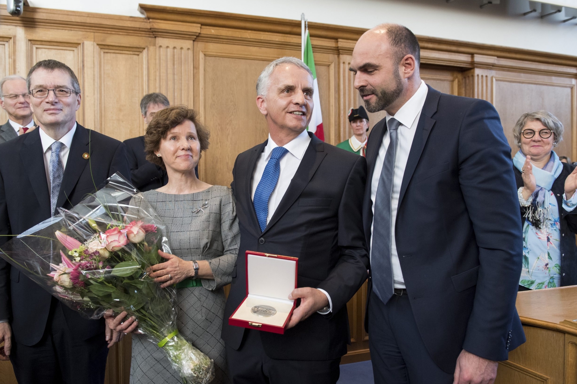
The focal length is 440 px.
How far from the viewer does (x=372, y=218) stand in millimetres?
1649

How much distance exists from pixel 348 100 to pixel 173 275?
3145mm

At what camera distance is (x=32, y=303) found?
1823mm

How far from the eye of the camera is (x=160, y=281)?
1.65 metres

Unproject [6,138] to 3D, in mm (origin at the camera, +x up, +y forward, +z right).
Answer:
(387, 3158, -2030)

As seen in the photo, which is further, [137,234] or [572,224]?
[572,224]

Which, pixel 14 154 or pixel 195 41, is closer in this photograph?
pixel 14 154

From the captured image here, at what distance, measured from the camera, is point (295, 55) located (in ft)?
13.8

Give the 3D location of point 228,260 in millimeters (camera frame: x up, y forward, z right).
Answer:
(-287, 1837, -251)

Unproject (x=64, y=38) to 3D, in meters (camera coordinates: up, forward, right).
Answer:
(1.23, 3.53, -1.80)

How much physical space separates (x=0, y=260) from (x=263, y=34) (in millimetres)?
2988

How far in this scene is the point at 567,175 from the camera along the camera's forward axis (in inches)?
105

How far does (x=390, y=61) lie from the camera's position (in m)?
1.57

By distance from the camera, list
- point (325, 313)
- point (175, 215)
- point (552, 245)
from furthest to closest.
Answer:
point (552, 245), point (175, 215), point (325, 313)

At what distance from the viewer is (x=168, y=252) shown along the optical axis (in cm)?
177

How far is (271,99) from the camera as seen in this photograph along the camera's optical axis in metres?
1.85

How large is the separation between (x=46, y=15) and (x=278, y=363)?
3.32m

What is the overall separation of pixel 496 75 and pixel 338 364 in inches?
176

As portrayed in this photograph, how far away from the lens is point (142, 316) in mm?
1657

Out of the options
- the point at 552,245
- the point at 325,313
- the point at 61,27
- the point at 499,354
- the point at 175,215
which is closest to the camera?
the point at 499,354

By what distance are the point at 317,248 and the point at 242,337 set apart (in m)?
0.44

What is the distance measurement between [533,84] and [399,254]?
15.6ft

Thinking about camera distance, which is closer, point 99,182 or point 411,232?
point 411,232
